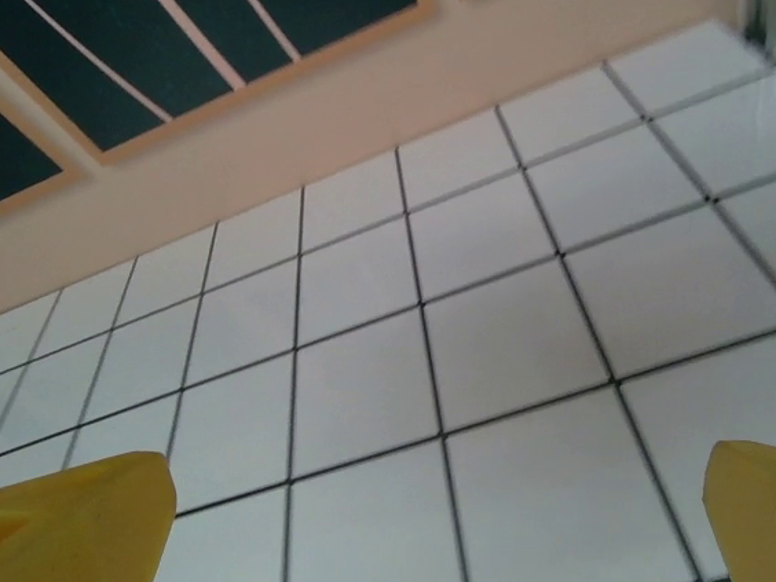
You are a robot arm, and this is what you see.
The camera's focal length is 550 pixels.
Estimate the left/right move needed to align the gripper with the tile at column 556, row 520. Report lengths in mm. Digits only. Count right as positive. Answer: 61
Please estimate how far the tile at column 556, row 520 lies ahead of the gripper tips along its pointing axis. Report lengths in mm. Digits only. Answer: 112
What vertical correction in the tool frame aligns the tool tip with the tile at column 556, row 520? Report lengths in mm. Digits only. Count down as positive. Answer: 149
